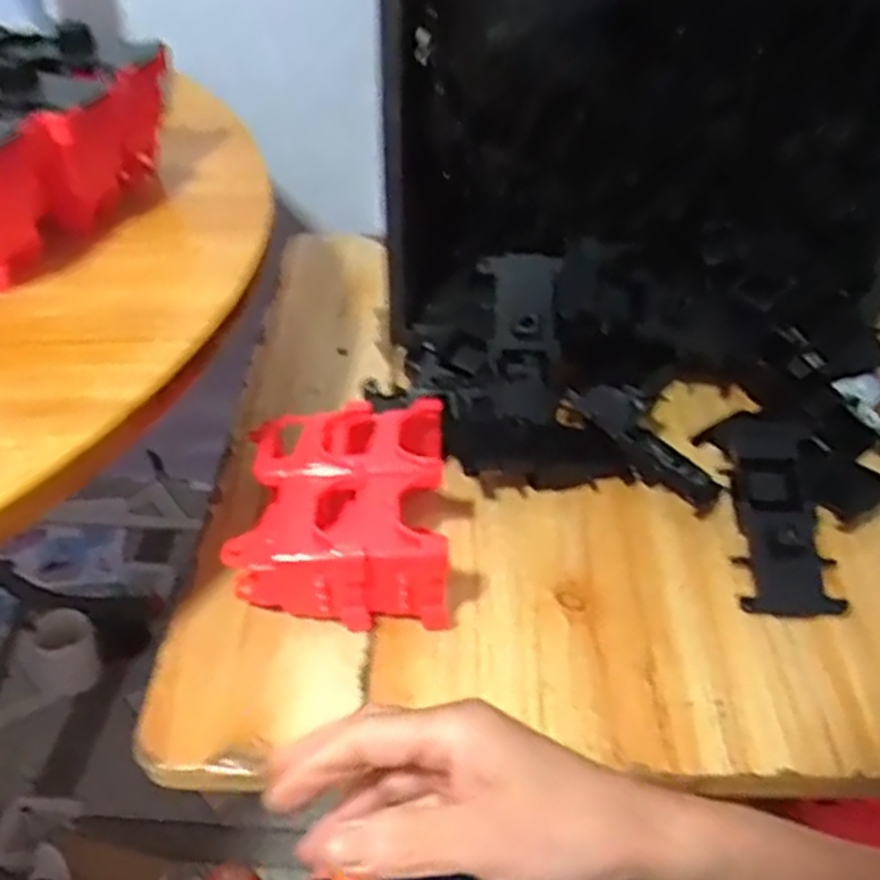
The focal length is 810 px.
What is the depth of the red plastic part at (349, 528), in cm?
56.5
